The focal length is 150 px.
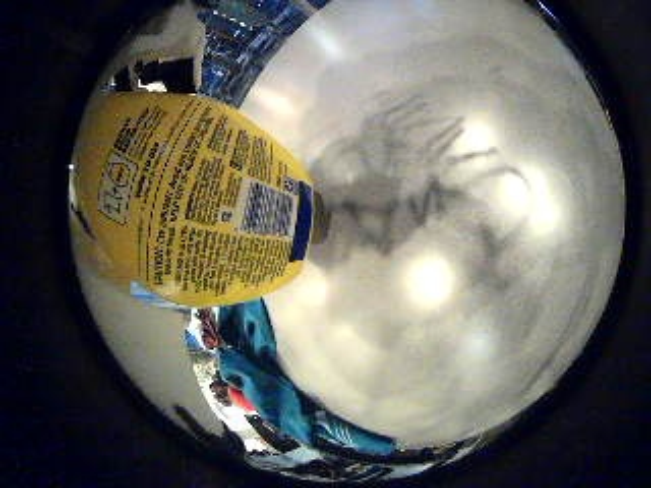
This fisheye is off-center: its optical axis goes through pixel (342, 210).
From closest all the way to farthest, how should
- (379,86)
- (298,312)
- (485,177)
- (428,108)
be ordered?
(485,177)
(428,108)
(379,86)
(298,312)

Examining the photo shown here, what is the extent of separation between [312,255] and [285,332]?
132 millimetres

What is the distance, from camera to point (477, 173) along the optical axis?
7.5 centimetres

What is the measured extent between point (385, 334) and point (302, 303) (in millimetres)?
93

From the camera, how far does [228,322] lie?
0.19m

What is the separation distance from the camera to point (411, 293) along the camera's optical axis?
88mm

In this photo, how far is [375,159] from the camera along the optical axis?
11.4 centimetres

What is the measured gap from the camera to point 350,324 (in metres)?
0.11

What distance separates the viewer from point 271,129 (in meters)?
0.22

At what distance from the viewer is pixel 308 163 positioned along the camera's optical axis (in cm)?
15.5

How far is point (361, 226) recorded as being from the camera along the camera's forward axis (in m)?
0.11

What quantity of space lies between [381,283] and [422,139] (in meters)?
0.11

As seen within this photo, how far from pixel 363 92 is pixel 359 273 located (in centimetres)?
16.3

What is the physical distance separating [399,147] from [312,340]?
208mm

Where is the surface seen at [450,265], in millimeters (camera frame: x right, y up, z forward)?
(63, -37, 78)

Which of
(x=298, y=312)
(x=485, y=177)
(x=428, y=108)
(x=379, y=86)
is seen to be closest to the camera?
(x=485, y=177)

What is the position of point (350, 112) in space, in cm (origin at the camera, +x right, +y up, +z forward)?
(0.4, 8.7, 13.3)

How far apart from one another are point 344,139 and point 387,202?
0.07m

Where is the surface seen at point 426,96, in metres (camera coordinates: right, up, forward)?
(0.062, 0.084, 0.095)

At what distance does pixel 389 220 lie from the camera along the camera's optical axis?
103 mm

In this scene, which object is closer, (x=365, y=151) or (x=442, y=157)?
(x=442, y=157)

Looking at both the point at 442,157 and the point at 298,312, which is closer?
the point at 442,157

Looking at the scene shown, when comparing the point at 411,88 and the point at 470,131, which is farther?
the point at 411,88
